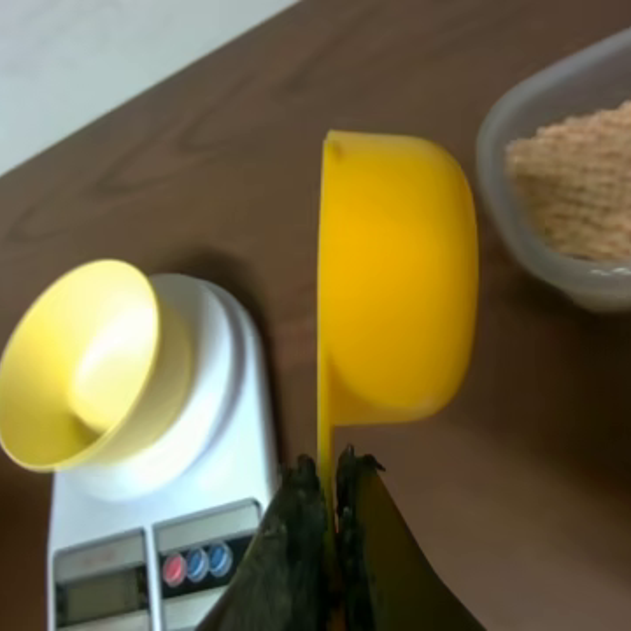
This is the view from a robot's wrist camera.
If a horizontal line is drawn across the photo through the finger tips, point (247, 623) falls below it.
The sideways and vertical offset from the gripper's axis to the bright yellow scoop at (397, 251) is 1 cm to the right and 4 cm up.
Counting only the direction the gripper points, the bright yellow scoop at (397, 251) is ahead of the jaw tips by 2 cm.
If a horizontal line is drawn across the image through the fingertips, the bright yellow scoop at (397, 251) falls above it.
